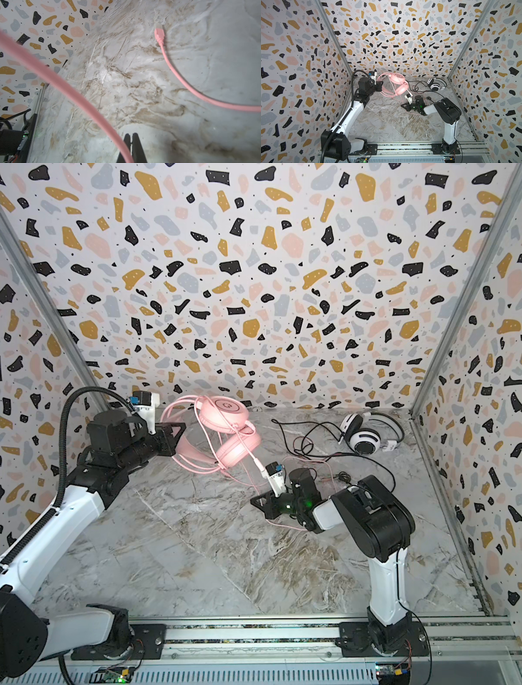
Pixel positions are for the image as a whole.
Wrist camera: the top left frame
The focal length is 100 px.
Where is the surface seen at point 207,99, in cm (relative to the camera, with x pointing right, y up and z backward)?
(7.7, -1.6, -10.3)

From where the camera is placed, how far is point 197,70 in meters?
0.121

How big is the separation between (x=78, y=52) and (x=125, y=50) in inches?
12.52

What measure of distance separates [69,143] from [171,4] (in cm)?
33.1

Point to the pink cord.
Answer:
(75,94)

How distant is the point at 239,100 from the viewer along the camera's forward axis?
8.9 centimetres

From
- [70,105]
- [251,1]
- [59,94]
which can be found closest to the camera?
[251,1]

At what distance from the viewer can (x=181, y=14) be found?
17.9cm

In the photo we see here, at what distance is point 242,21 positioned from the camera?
11.5 cm

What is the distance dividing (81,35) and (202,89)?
61.3cm

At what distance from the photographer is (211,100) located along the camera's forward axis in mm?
101

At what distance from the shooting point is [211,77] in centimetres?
11.0

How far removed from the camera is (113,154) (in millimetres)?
139

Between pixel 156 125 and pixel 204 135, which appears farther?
pixel 156 125

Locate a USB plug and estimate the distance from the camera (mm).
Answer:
[159,34], 175 mm

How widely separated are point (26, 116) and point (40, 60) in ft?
0.821

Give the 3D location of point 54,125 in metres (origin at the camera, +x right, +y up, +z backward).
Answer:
(-0.202, -0.110, -0.281)

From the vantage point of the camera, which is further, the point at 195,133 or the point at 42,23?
the point at 42,23

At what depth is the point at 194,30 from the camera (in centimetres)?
14.8
